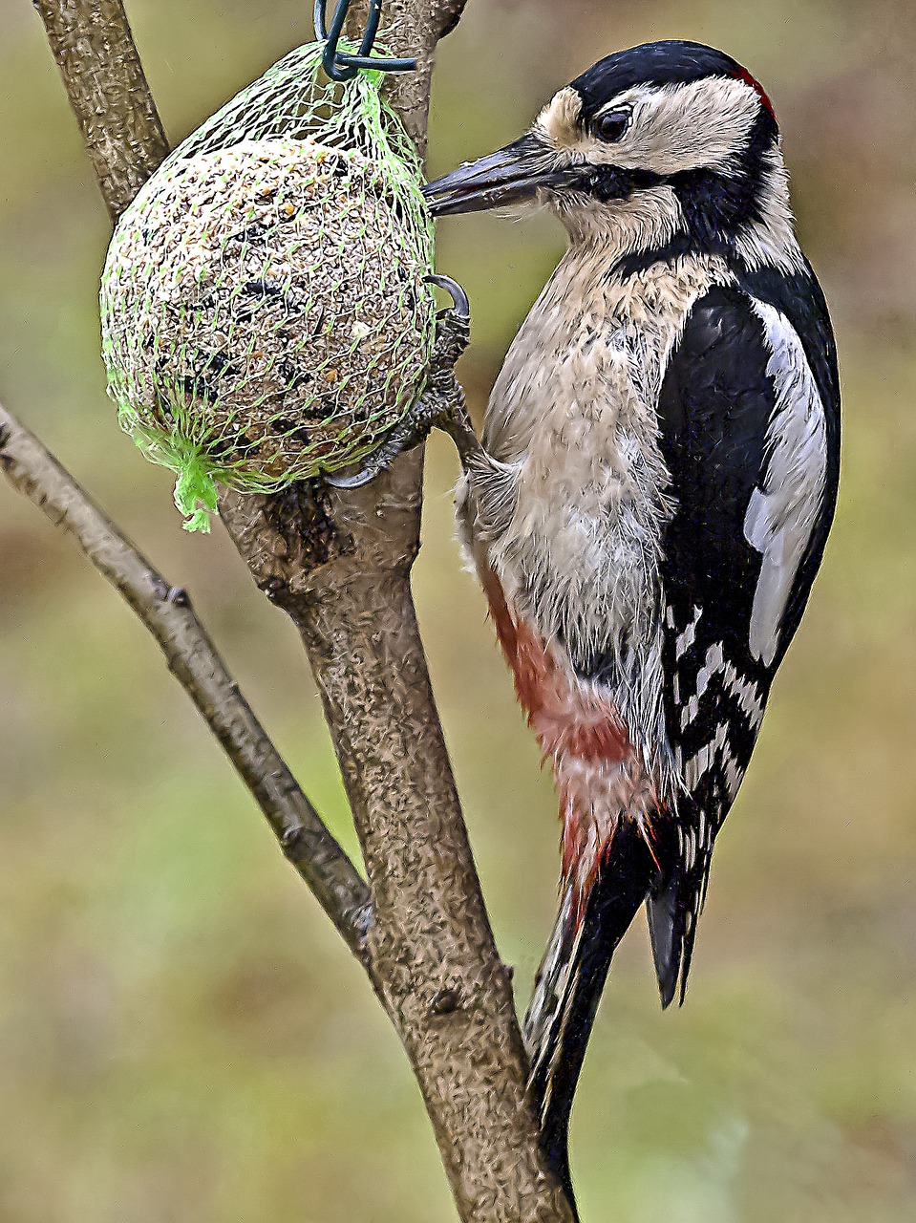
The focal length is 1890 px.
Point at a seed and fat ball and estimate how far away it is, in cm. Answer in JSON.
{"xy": [270, 290], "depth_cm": 34.4}
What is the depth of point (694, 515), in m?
0.417
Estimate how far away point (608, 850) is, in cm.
43.3
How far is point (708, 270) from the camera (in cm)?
41.2
